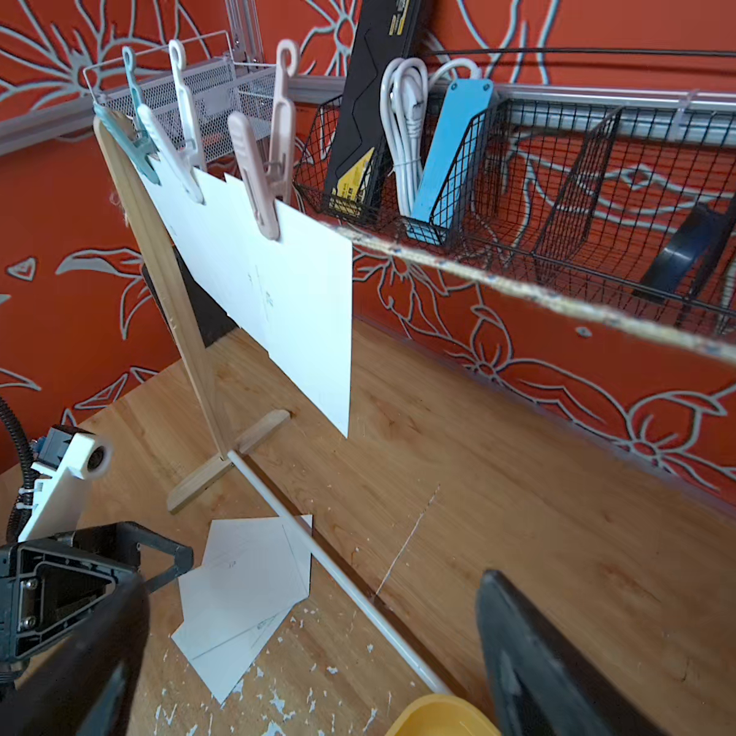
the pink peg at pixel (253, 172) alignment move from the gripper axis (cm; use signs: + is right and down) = [-3.0, -7.5]
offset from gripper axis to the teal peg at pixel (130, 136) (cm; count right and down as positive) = [-13.5, -8.9]
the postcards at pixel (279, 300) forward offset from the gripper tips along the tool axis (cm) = 18.1
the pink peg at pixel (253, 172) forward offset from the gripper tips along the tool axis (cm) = 14.4
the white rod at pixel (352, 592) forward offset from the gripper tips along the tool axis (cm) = 24.5
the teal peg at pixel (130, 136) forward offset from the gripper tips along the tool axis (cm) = 26.7
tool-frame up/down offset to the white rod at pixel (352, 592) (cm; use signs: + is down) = 34.2
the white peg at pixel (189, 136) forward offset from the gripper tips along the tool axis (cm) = 21.6
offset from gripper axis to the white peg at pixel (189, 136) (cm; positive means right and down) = [-7.8, -8.9]
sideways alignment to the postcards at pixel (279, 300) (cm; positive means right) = -2.4
